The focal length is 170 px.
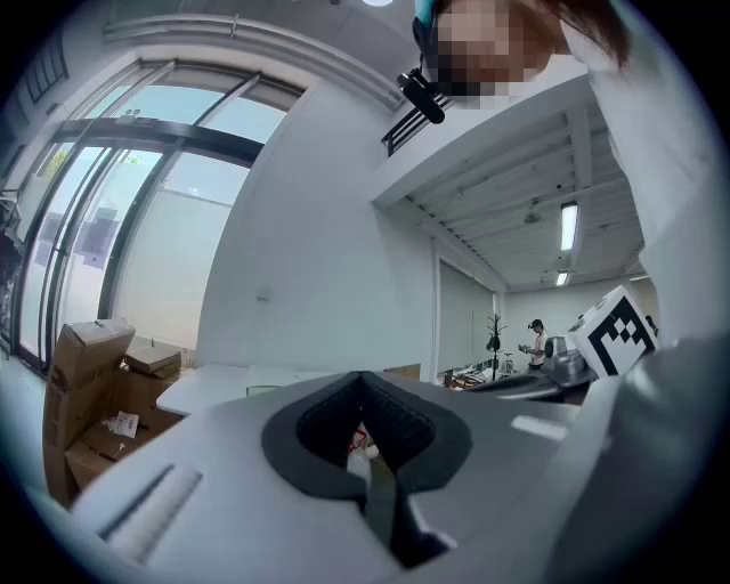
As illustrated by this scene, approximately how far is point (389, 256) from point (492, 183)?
1472 mm

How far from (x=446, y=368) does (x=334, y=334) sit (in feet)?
6.815

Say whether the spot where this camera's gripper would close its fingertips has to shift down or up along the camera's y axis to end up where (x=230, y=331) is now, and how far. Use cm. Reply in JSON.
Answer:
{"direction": "down", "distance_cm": 22.4}

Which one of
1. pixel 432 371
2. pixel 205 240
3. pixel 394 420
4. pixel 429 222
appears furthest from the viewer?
pixel 429 222

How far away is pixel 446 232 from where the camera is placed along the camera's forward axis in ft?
7.998

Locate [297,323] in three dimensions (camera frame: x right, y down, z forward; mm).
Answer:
(-450, 256, 1149)

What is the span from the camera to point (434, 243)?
2351mm

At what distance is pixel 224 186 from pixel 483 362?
535.2 centimetres

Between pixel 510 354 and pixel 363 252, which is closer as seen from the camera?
pixel 363 252

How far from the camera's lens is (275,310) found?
1.082 meters

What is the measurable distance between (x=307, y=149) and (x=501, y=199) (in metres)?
2.296

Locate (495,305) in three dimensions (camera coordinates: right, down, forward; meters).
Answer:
(3.870, 0.526, 4.196)

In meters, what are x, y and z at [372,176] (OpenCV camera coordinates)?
(0.133, -1.329, 1.846)

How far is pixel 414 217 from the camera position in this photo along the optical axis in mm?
2020

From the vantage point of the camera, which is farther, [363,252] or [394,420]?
[363,252]

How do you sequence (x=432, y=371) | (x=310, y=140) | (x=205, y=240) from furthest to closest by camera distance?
(x=432, y=371)
(x=310, y=140)
(x=205, y=240)

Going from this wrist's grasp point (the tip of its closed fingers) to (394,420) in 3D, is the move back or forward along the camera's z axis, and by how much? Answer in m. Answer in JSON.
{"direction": "back", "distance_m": 0.046}

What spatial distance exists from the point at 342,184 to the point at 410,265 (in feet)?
3.771

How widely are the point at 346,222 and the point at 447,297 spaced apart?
205.1cm

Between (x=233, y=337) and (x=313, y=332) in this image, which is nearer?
(x=233, y=337)

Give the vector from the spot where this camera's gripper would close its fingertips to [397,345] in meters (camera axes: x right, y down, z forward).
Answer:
(0.352, 0.527, 1.529)

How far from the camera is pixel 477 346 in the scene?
3150mm

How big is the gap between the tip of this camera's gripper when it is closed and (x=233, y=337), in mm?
1159

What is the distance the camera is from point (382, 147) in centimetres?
211.3

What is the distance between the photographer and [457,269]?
117.61 inches

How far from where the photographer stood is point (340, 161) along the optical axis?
63.23 inches

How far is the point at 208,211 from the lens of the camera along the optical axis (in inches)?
44.69
